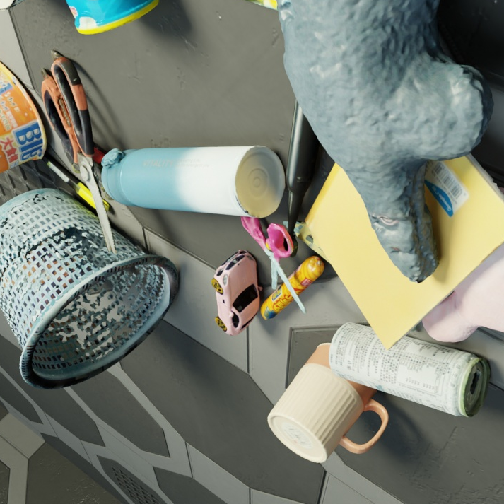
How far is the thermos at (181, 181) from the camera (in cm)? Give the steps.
Edge pixels: (100, 181), (284, 181)
Actual size parallel to the image plane: about 18.1 cm
Apparent size = 284 - 100 = 184 px
Focal length: about 650 px
Distance from the camera = focal length * actual size / apparent size = 650 * 18.1 / 184 = 63.9 cm
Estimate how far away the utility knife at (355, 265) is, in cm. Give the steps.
Edge pixels: (311, 212), (410, 330)
Actual size parallel to the image plane: about 14.6 cm
Apparent size = sqrt((410 - 311)^2 + (330 - 212)^2) = 154 px
Distance from the camera = focal length * actual size / apparent size = 650 * 14.6 / 154 = 61.6 cm
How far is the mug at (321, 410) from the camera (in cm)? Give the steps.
Edge pixels: (296, 375), (369, 449)
Actual size parallel to the image plane: about 11.6 cm
Apparent size = sqrt((369 - 296)^2 + (449 - 375)^2) = 104 px
Distance from the camera = focal length * actual size / apparent size = 650 * 11.6 / 104 = 72.5 cm
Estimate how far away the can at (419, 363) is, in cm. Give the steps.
Edge pixels: (330, 341), (485, 393)
Actual size parallel to the image plane: about 15.7 cm
Apparent size = sqrt((485 - 330)^2 + (393 - 341)^2) = 163 px
Distance from the camera = focal length * actual size / apparent size = 650 * 15.7 / 163 = 62.6 cm
